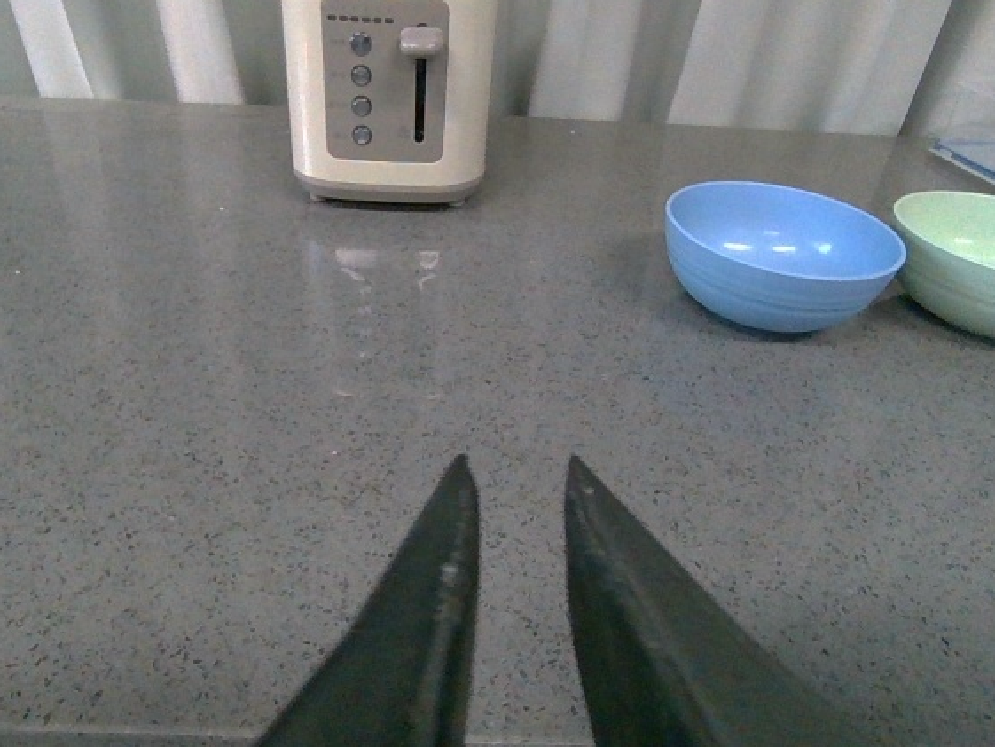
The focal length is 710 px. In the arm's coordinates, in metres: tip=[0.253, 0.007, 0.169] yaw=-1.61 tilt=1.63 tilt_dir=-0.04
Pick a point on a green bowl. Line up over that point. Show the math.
Green bowl: at (962, 261)
Spot straight below the gripper: below the picture
Gap right in the picture ≈ 0.284 m
Gap up in the picture ≈ 0.286 m
Picture right, in the arm's axes = (cos(yaw), sin(yaw)) = (cos(-1.61), sin(-1.61)) = (-0.039, -0.999)
Picture up, in the arm's axes = (-sin(yaw), cos(yaw)) = (0.999, -0.039)
Move = gap right × picture right + gap up × picture up = 0.284 × (-0.039, -0.999) + 0.286 × (0.999, -0.039) = (0.275, -0.295) m
New position = tip + move = (0.253, 0.007) + (0.275, -0.295) = (0.528, -0.288) m
Length of the move = √(0.275² + (-0.295)²) = 0.403 m
Lined up to begin with (within 0.02 m)? 0.403 ≥ 0.02, so no
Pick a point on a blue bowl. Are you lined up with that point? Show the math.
Blue bowl: at (783, 254)
Spot straight below the gripper: below the picture
Gap right in the picture ≈ 0.220 m
Gap up in the picture ≈ 0.359 m
Picture right, in the arm's axes = (cos(yaw), sin(yaw)) = (cos(-1.61), sin(-1.61)) = (-0.039, -0.999)
Picture up, in the arm's axes = (-sin(yaw), cos(yaw)) = (0.999, -0.039)
Move = gap right × picture right + gap up × picture up = 0.220 × (-0.039, -0.999) + 0.359 × (0.999, -0.039) = (0.350, -0.234) m
New position = tip + move = (0.253, 0.007) + (0.350, -0.234) = (0.603, -0.227) m
Length of the move = √(0.350² + (-0.234)²) = 0.421 m
Lined up (within 0.02 m)? 0.421 ≥ 0.02, so no
